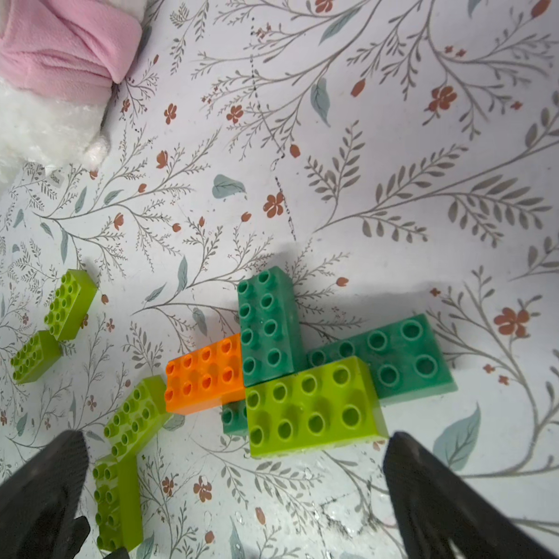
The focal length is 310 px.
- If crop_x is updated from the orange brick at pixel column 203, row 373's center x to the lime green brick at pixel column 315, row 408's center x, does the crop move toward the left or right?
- right
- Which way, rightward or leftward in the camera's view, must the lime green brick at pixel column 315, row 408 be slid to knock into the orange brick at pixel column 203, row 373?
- leftward
